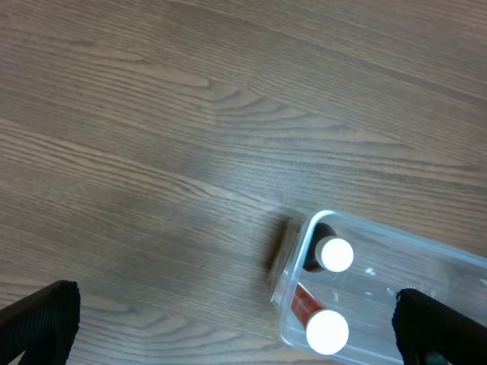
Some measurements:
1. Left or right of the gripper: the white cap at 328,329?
Right.
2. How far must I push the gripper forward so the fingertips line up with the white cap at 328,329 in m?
0.114 m.
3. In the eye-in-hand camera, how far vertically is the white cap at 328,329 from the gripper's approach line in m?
0.148 m down.
